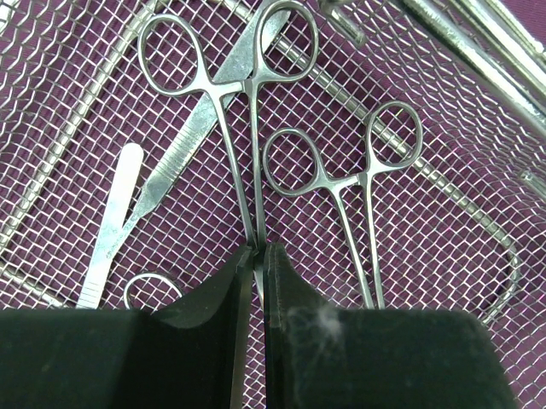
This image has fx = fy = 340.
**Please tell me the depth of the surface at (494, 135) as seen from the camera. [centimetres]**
approximately 11.8 centimetres

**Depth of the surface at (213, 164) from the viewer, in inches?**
approximately 5.5 inches

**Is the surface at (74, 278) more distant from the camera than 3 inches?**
yes

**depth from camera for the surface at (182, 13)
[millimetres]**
approximately 125 millimetres

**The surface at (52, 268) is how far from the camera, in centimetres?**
approximately 15.3 centimetres

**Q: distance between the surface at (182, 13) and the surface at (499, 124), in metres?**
approximately 0.120 metres

